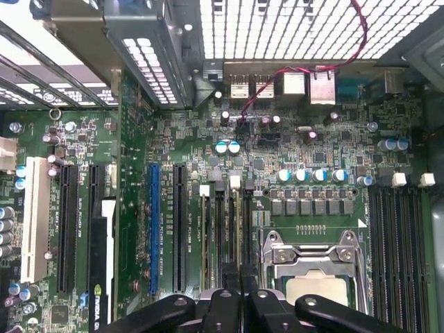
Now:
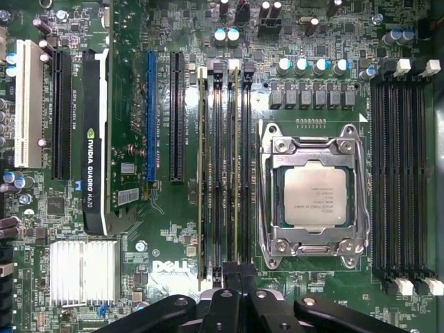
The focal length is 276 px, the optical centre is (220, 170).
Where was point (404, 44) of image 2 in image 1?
[398, 151]
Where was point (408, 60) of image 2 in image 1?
[403, 174]
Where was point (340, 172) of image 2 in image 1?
[341, 281]
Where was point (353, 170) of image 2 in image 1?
[353, 278]
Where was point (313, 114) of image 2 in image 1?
[312, 220]
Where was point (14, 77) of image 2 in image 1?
[23, 190]
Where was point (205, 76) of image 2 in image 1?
[207, 194]
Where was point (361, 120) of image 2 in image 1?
[360, 225]
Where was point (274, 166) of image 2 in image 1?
[275, 276]
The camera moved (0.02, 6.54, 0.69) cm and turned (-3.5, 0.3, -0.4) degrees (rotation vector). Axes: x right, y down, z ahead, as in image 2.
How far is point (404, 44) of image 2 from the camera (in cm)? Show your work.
Same point in image 1: (398, 151)
Lens distortion: small
With the camera's turn undone = (398, 151) rotated by (3.5, -0.3, 0.4) degrees = (397, 135)
Parallax in y = 135 - 44 = 91 px
Pixels from centre = 135 - 170 = -35 px
Depth = (focal length × move down - pixels from centre × move ahead) / parallax = (276 × 6.54 - (-35) × 0.69) / 91 = (1805.04 - (-24.15)) / 91 = 1829.19 / 91 = 20.1 cm
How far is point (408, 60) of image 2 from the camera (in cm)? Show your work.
Same point in image 1: (403, 174)
Lens distortion: small
With the camera's turn undone = (403, 174) rotated by (3.5, -0.3, 0.4) degrees = (401, 158)
Parallax in y = 158 - 60 = 98 px
Pixels from centre = 158 - 170 = -12 px
Depth = (focal length × move down - pixels from centre × move ahead) / parallax = (276 × 6.54 - (-12) × 0.69) / 98 = (1805.04 - (-8.28)) / 98 = 1813.32 / 98 = 18.5 cm
